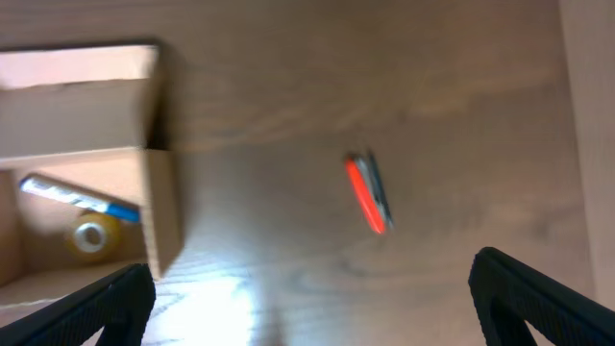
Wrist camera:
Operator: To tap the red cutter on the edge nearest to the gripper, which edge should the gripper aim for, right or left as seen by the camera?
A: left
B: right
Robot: A
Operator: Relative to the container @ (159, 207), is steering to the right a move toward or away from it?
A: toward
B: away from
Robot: B
